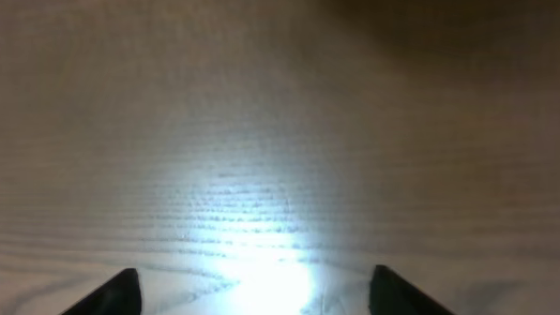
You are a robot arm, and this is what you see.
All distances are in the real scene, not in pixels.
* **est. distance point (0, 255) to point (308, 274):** 21.9 cm
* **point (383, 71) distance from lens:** 18.3 cm
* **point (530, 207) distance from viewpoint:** 19.5 cm
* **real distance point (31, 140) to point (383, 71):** 21.4 cm
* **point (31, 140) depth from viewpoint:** 20.7 cm
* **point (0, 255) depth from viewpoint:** 23.0 cm
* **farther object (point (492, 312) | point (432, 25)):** point (492, 312)
